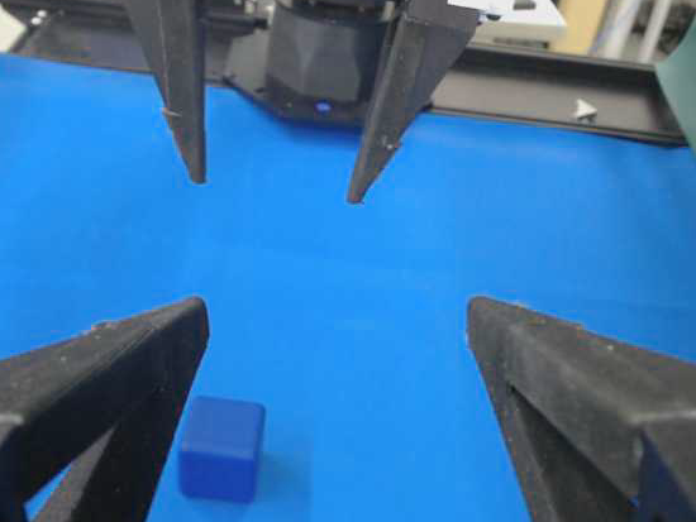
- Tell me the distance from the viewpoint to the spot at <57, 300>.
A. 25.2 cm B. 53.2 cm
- B
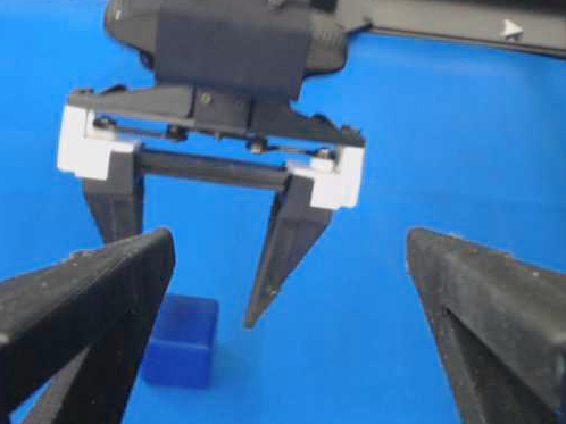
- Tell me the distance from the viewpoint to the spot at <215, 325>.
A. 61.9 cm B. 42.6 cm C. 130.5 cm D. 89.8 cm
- B
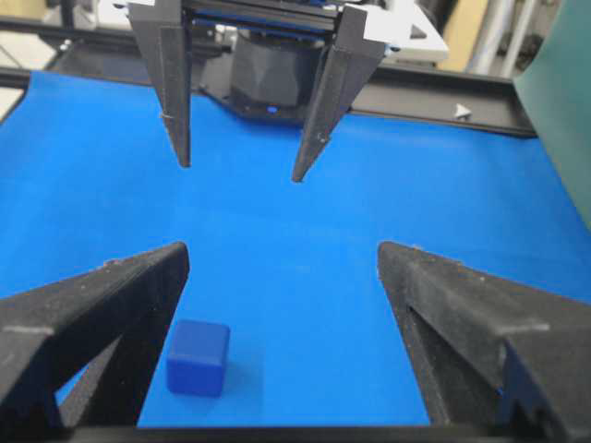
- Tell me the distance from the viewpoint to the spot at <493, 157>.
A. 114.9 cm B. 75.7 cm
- B
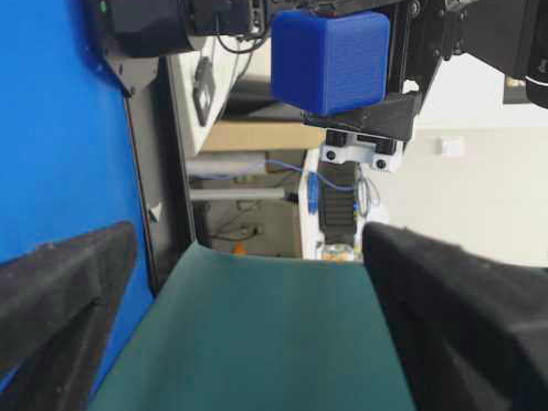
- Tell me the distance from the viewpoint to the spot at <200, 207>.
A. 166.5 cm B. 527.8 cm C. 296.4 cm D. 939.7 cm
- C
